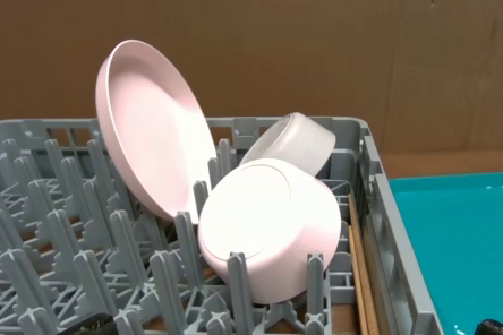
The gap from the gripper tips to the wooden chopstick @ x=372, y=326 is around 0.187 meters.
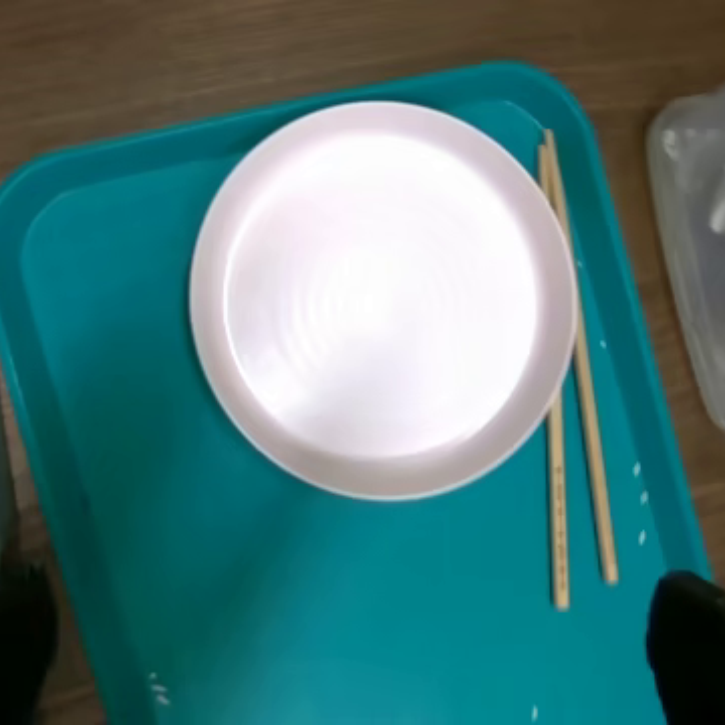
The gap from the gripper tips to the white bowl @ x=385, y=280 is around 0.237 meters.
